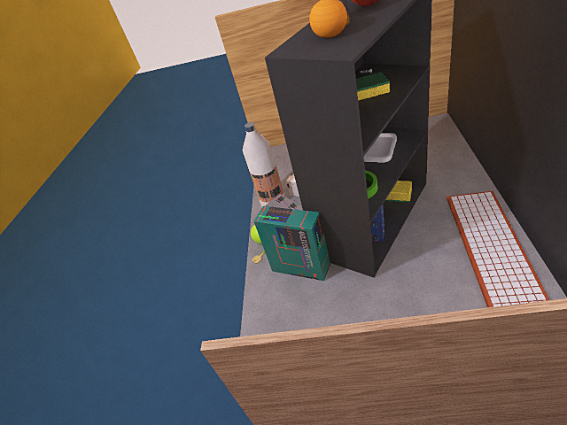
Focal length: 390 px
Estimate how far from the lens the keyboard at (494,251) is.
That's 100.4cm.
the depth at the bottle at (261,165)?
Somewhere near 120.8cm.
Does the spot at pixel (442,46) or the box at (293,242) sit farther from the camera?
It's the spot at pixel (442,46).
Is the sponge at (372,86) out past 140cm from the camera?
No.
